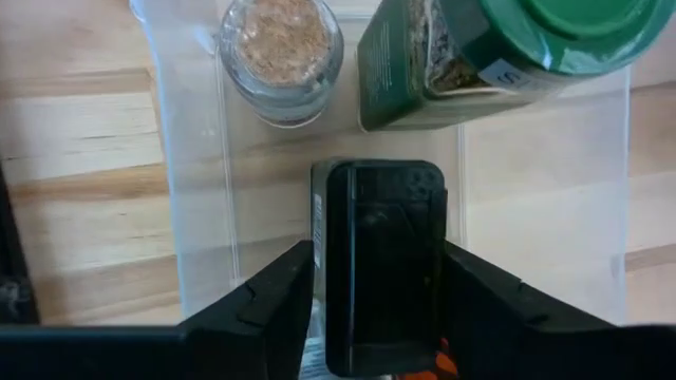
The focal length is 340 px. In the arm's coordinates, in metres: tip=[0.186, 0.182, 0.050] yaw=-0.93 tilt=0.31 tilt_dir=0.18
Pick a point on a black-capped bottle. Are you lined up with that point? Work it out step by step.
Black-capped bottle: pixel (382, 263)
Spot straight below the gripper: (372, 252)
Offset right in the picture: about -0.003 m
Offset up in the picture: about 0.003 m
Picture right, in the arm's axes = (cos(yaw), sin(yaw)) = (cos(-0.93), sin(-0.93)) = (0.598, -0.802)
Picture up, in the arm's axes = (-sin(yaw), cos(yaw)) = (0.802, 0.598)
Move = offset right * picture right + offset up * picture up = -0.003 * (0.598, -0.802) + 0.003 * (0.802, 0.598) = (0.001, 0.004) m
Goal = tip + move = (0.186, 0.182) + (0.001, 0.004) = (0.187, 0.186) m
Distance to move = sqrt(0.001^2 + 0.004^2) = 0.004 m
Lined up (within 0.02 m)? 0.004 < 0.02, so yes
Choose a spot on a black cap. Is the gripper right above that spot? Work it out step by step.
Black cap: pixel (349, 211)
Spot straight below the gripper: (372, 252)
Offset right in the picture: about -0.011 m
Offset up in the picture: about 0.017 m
Picture right, in the arm's axes = (cos(yaw), sin(yaw)) = (cos(-0.93), sin(-0.93)) = (0.598, -0.802)
Picture up, in the arm's axes = (-sin(yaw), cos(yaw)) = (0.802, 0.598)
Move = offset right * picture right + offset up * picture up = -0.011 * (0.598, -0.802) + 0.017 * (0.802, 0.598) = (0.007, 0.019) m
Goal = tip + move = (0.186, 0.182) + (0.007, 0.019) = (0.193, 0.201) m
Distance to move = sqrt(0.007^2 + 0.019^2) = 0.02025 m
Lined up (within 0.02 m)? 0.02025 >= 0.02, so no
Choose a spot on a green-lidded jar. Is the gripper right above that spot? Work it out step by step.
Green-lidded jar: pixel (475, 53)
Spot straight below the gripper: (372, 252)
Offset right in the picture: about 0.013 m
Offset up in the picture: about 0.050 m
Picture right, in the arm's axes = (cos(yaw), sin(yaw)) = (cos(-0.93), sin(-0.93)) = (0.598, -0.802)
Picture up, in the arm's axes = (-sin(yaw), cos(yaw)) = (0.802, 0.598)
Move = offset right * picture right + offset up * picture up = 0.013 * (0.598, -0.802) + 0.050 * (0.802, 0.598) = (0.048, 0.019) m
Goal = tip + move = (0.186, 0.182) + (0.048, 0.019) = (0.234, 0.201) m
Distance to move = sqrt(0.048^2 + 0.019^2) = 0.052 m
Lined up (within 0.02 m)? 0.052 >= 0.02, so no
